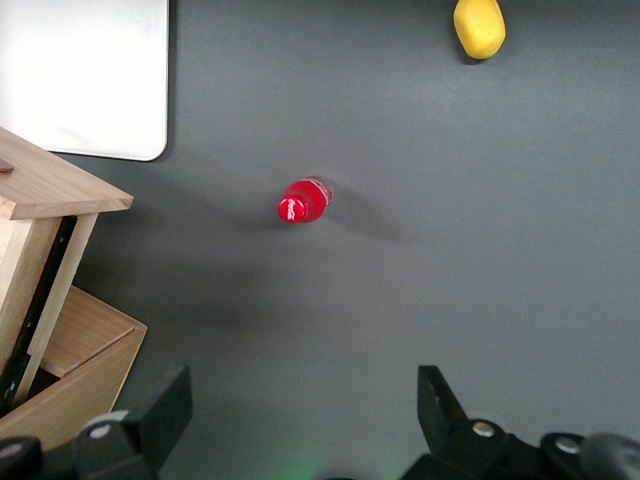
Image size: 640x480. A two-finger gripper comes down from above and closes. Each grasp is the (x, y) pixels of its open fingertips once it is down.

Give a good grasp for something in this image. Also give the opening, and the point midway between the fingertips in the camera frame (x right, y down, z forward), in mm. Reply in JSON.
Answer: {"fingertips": [[287, 182], [319, 224]], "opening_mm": 56, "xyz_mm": [-23, -40, 415]}

